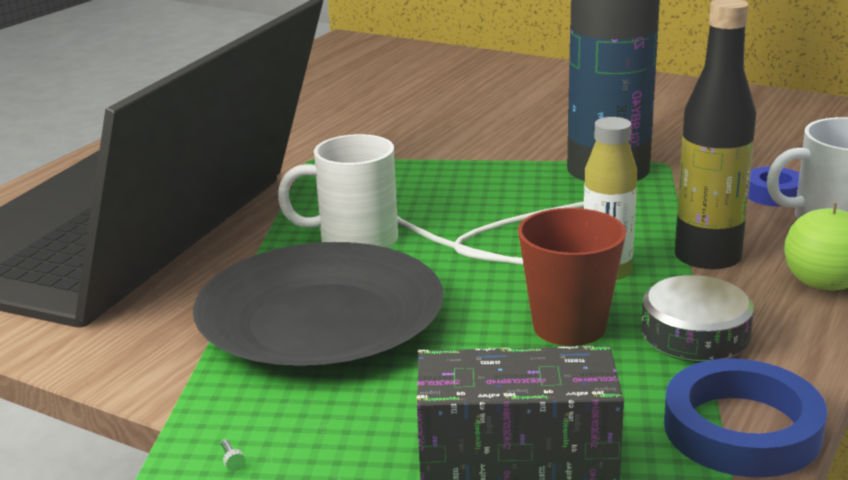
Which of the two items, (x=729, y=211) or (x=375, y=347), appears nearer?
(x=375, y=347)

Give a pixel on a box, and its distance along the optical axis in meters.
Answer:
[519,414], 0.718 meters

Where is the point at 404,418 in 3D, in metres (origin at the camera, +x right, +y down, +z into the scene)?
(-0.014, 0.129, 0.827)

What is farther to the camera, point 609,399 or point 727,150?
point 727,150

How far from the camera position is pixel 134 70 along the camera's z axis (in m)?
3.996

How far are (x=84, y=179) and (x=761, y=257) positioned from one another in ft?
2.288

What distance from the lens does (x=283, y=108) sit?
115.0cm

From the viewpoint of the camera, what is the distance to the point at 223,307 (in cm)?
95.5

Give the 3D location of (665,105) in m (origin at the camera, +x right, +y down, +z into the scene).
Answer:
(0.295, -0.164, 1.395)

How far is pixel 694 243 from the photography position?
1.010m

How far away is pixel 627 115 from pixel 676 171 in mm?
102

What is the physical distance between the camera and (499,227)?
1105mm

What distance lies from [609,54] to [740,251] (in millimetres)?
241

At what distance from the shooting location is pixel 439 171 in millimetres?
1234

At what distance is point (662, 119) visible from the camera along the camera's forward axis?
135.3 cm

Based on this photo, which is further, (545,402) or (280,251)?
(280,251)

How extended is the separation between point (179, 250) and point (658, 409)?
482 mm

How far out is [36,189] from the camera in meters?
1.200
